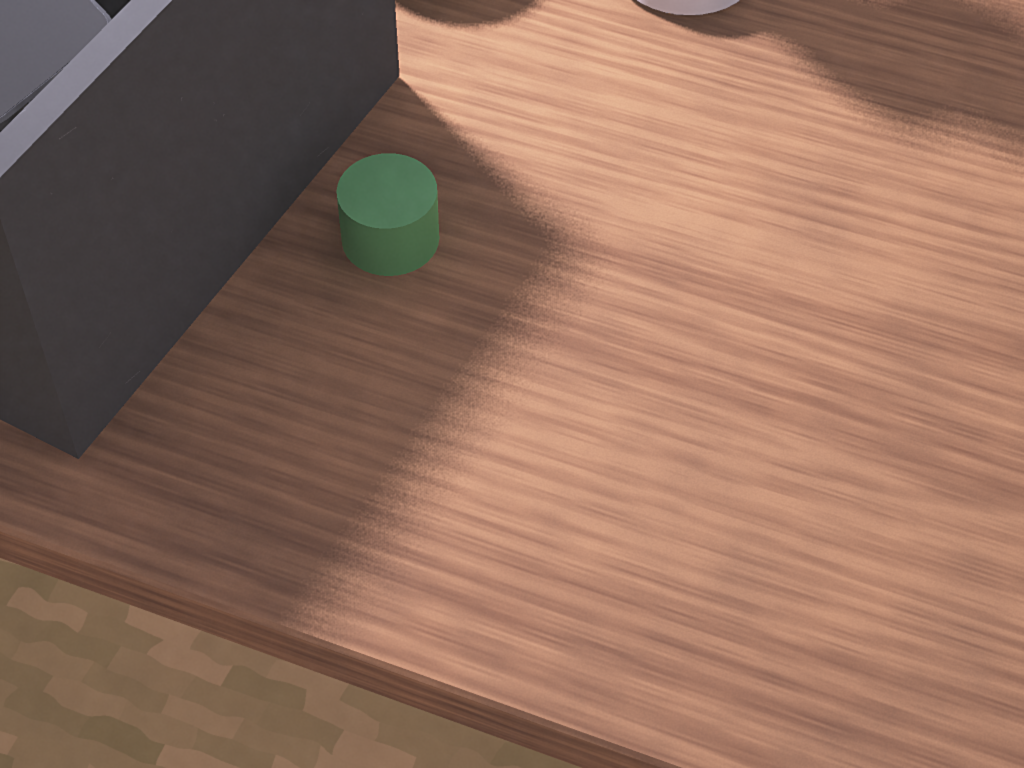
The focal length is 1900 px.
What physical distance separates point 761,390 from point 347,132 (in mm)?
238

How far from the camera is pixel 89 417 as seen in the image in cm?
79.4

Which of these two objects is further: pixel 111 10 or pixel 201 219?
pixel 111 10

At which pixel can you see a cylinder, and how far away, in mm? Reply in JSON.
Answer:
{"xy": [388, 214], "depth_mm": 839}

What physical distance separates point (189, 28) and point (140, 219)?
80 millimetres

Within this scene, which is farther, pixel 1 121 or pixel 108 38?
pixel 1 121

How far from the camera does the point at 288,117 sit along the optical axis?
845 millimetres

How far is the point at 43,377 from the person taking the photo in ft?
2.484

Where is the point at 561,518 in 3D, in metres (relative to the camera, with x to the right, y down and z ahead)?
(0.020, 0.056, 0.785)

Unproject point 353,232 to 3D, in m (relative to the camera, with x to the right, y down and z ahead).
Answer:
(-0.070, -0.067, 0.844)

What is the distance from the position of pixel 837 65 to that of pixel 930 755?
0.370 m

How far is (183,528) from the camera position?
78.1 cm

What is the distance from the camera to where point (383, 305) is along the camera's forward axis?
85.0 centimetres

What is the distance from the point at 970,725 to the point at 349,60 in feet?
1.325

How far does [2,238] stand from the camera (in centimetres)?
68.6

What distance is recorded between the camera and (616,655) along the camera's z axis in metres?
0.747

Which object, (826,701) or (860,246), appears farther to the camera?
(860,246)

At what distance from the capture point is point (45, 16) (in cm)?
88.0
